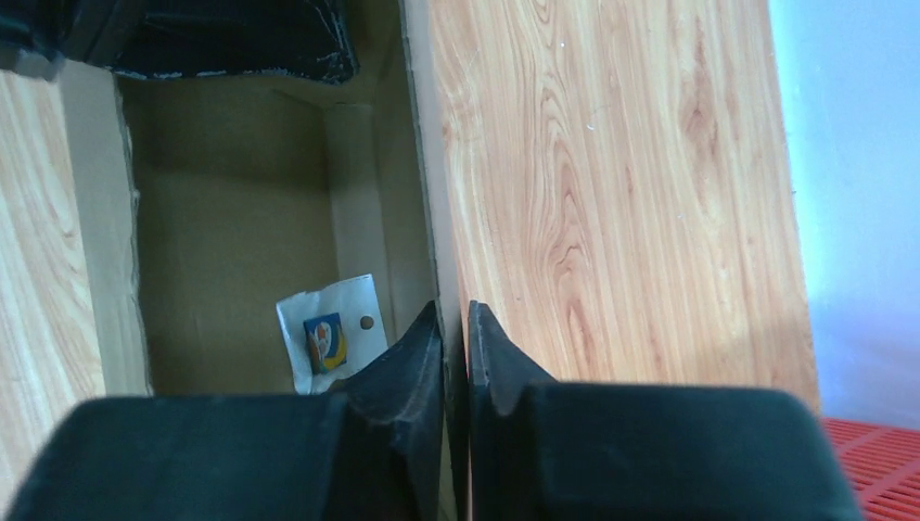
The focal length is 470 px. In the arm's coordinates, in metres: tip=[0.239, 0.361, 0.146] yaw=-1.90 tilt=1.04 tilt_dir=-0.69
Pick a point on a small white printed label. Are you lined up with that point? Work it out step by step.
Small white printed label: at (330, 342)
Going straight down, the gripper lands at: (332, 303)
Gap right in the picture ≈ -0.001 m
Gap up in the picture ≈ -0.022 m
Picture right, in the arm's axes = (cos(yaw), sin(yaw)) = (cos(-1.90), sin(-1.90)) = (-0.323, -0.946)
Picture up, in the arm's axes = (-sin(yaw), cos(yaw)) = (0.946, -0.323)
Move = gap right × picture right + gap up × picture up = -0.001 × (-0.323, -0.946) + (-0.022) × (0.946, -0.323) = (-0.020, 0.008) m
New position = tip + move = (0.239, 0.361) + (-0.020, 0.008) = (0.219, 0.369) m
Length of the move = √((-0.020)² + 0.008²) = 0.022 m
Lined up (within 0.02 m)? 0.022 ≥ 0.02, so no
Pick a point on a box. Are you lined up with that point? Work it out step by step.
Box: at (228, 218)
Going straight down, the gripper lands at: (332, 303)
Gap right in the picture ≈ -0.052 m
Gap up in the picture ≈ 0.042 m
Picture right, in the arm's axes = (cos(yaw), sin(yaw)) = (cos(-1.90), sin(-1.90)) = (-0.323, -0.946)
Picture up, in the arm's axes = (-sin(yaw), cos(yaw)) = (0.946, -0.323)
Move = gap right × picture right + gap up × picture up = -0.052 × (-0.323, -0.946) + 0.042 × (0.946, -0.323) = (0.057, 0.036) m
New position = tip + move = (0.239, 0.361) + (0.057, 0.036) = (0.296, 0.397) m
Length of the move = √(0.057² + 0.036²) = 0.067 m
Lined up (within 0.02 m)? 0.067 ≥ 0.02, so no
